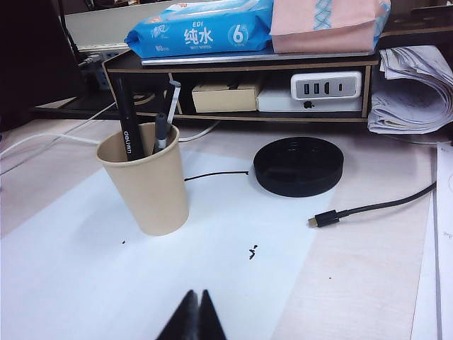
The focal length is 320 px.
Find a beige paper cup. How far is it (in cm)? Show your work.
Pixel: (148, 182)
Endpoints: (114, 184), (182, 175)
Apparent span = √((182 − 114)² + (184 − 175)²) = 69 px
Actual span ≈ 6.1 cm
Depth = focal length × actual span ÷ apparent span = 320 × 6.1 ÷ 69 = 28.3 cm
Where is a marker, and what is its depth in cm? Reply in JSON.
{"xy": [124, 99], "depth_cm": 29.2}
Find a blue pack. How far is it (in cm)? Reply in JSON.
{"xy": [224, 25], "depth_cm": 38.0}
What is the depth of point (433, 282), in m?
0.235
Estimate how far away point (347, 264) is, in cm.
25.9
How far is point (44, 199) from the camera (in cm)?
40.6
